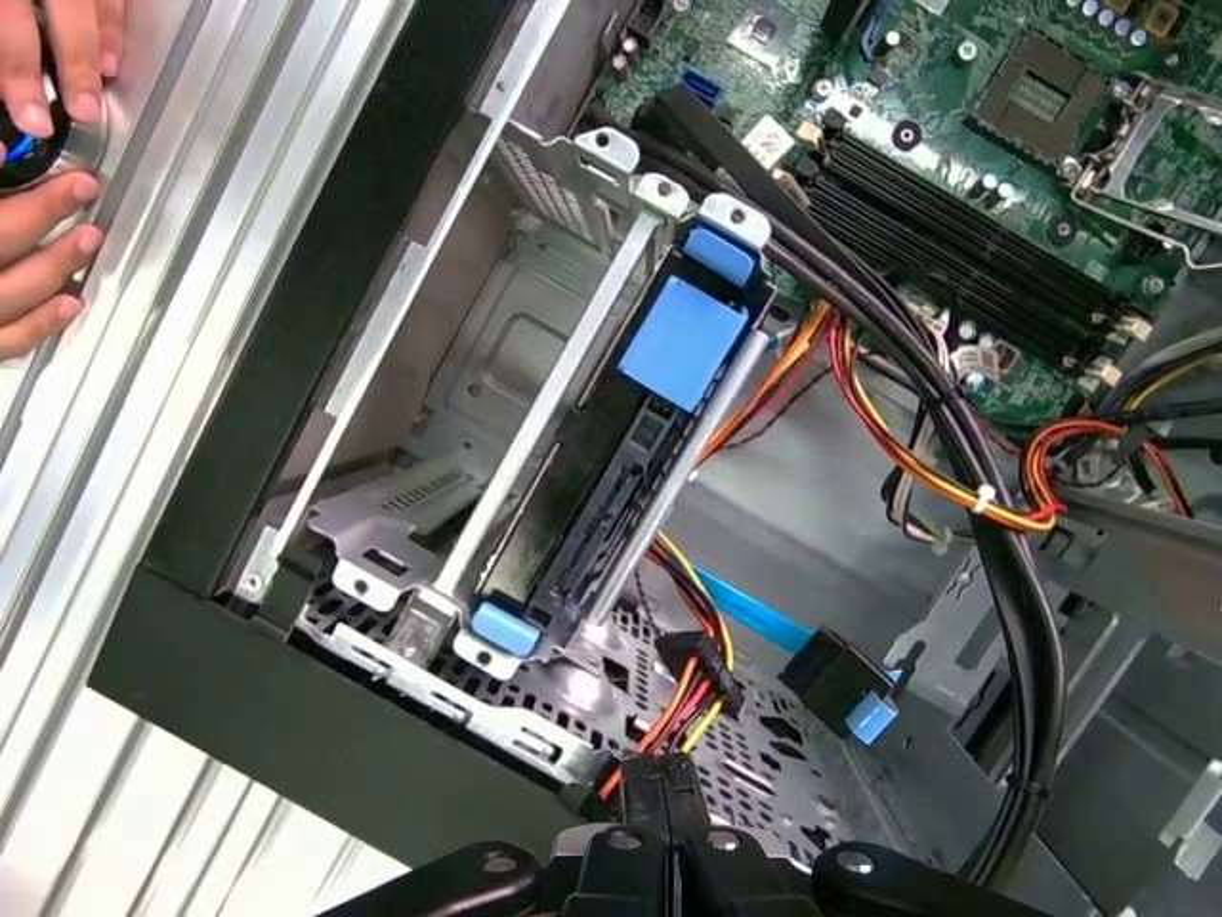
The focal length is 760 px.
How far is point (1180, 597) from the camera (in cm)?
21.9
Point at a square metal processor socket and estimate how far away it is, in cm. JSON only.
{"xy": [1037, 104], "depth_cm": 29.8}
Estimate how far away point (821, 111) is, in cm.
30.2
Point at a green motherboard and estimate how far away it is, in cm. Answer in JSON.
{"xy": [909, 62], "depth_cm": 29.9}
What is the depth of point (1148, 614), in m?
0.23
